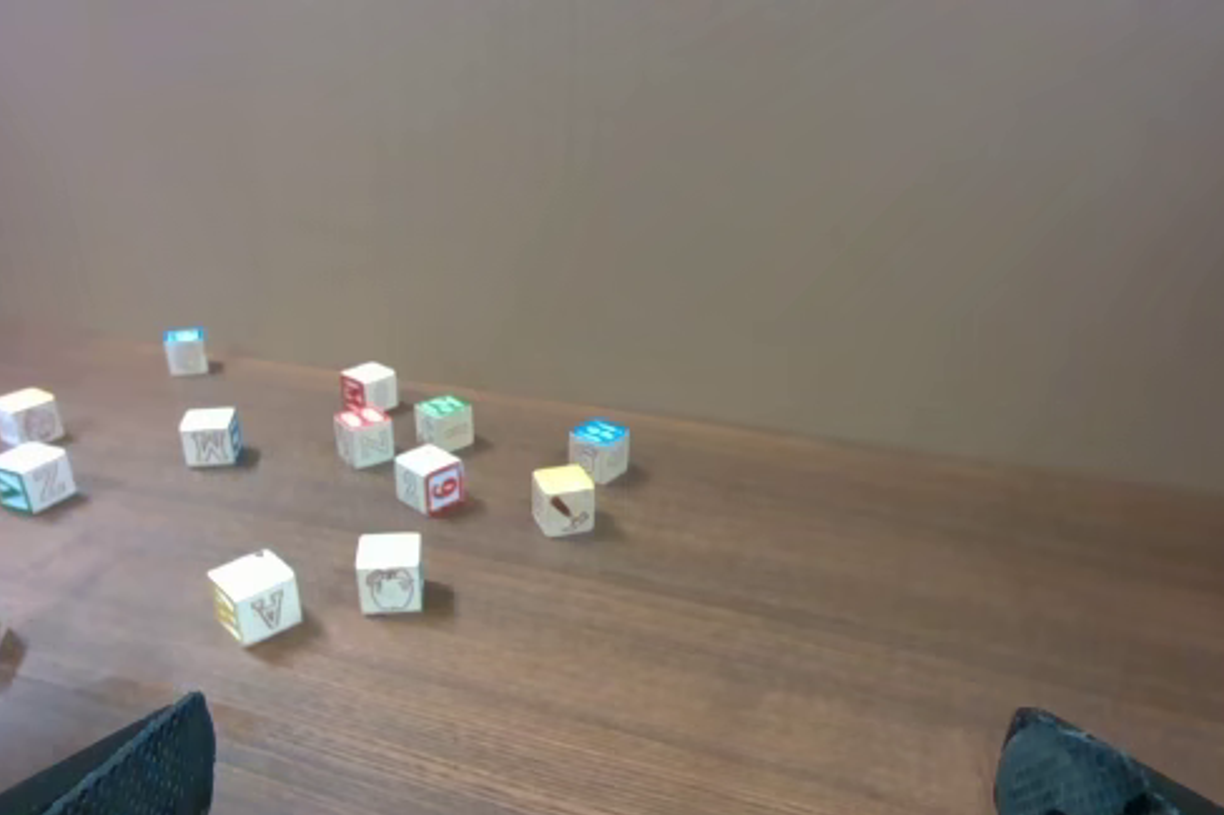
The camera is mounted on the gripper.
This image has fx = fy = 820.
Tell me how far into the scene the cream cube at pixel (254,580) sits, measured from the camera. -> 0.382 metres.
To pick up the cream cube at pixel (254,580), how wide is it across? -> 0.039 metres.
